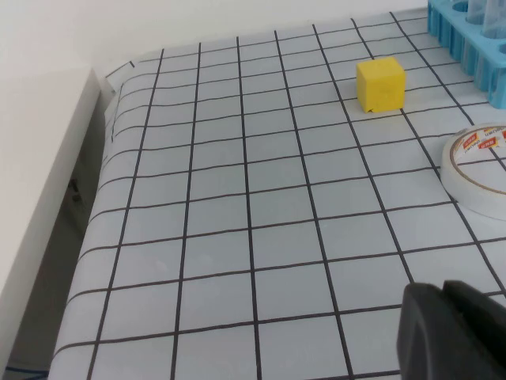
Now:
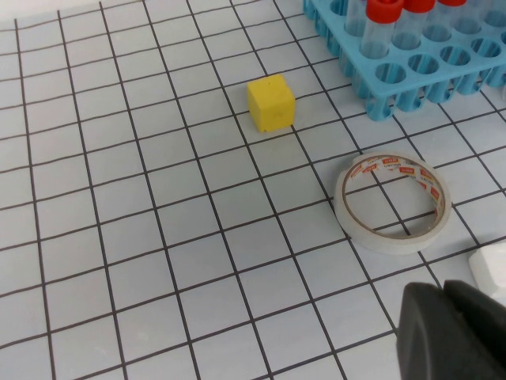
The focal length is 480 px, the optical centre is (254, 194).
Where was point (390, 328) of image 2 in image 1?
out of view
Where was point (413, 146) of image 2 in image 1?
out of view
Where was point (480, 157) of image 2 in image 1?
out of view
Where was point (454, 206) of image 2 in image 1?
out of view
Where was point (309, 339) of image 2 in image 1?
hidden
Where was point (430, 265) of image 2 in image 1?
out of view
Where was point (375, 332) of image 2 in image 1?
out of view
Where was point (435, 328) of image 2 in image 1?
on the gripper
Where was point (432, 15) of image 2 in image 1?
out of view
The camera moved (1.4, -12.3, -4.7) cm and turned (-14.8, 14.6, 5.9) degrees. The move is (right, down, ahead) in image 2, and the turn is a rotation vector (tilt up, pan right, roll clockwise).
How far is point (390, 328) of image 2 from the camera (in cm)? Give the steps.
Same point in image 1: out of view, so can't triangulate
Depth: about 35.7 cm
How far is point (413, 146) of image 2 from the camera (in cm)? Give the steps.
Same point in image 1: out of view, so can't triangulate
Depth: about 45.7 cm
